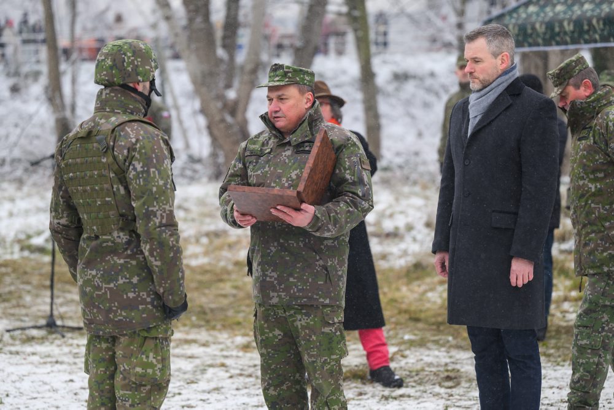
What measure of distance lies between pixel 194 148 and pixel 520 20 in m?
30.0

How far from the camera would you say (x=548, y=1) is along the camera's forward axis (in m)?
13.7

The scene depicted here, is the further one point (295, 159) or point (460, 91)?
point (460, 91)

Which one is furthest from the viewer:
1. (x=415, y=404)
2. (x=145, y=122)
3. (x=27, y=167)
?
(x=27, y=167)

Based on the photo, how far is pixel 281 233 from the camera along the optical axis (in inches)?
268

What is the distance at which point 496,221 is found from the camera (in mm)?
6691

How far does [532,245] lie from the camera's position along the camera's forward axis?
21.3ft

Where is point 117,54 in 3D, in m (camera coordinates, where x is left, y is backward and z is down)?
(0.89, -6.26, -0.71)

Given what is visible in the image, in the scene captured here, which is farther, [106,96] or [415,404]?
[415,404]

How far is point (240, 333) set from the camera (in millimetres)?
13000

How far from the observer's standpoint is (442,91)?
47.4m

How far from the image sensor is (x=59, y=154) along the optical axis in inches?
253

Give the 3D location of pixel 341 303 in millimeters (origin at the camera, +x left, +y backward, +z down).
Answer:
(-176, -6902, 509)

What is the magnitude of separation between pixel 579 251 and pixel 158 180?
2909mm

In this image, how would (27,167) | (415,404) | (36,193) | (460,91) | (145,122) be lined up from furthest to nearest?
1. (27,167)
2. (36,193)
3. (460,91)
4. (415,404)
5. (145,122)

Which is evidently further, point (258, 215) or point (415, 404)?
point (415, 404)

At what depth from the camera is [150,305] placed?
620 centimetres

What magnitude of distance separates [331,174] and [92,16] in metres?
43.9

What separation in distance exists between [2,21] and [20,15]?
880 millimetres

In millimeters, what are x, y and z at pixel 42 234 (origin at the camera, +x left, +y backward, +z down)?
(4297, -21656, 473)

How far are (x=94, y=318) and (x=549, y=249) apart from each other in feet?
18.2

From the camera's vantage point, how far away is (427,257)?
17750mm

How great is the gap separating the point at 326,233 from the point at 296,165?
20.9 inches
